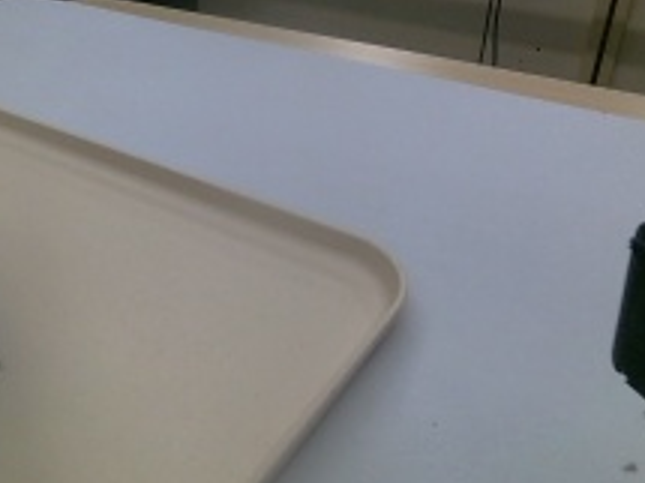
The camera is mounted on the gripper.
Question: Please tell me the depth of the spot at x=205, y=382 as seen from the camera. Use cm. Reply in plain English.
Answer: Relative to the camera, the spot at x=205, y=382 sits at a depth of 21.9 cm.

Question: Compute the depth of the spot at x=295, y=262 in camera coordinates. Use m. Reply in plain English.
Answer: The range from the camera to the spot at x=295, y=262 is 0.275 m.

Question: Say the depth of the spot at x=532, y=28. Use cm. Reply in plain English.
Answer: The spot at x=532, y=28 has a depth from the camera of 157.6 cm.

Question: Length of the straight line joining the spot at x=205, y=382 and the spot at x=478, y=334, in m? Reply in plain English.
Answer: A straight line from the spot at x=205, y=382 to the spot at x=478, y=334 would be 0.103 m long.

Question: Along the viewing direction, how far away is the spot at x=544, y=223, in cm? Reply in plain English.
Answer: The spot at x=544, y=223 appears at a camera distance of 31.8 cm.

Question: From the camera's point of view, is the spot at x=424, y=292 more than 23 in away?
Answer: no

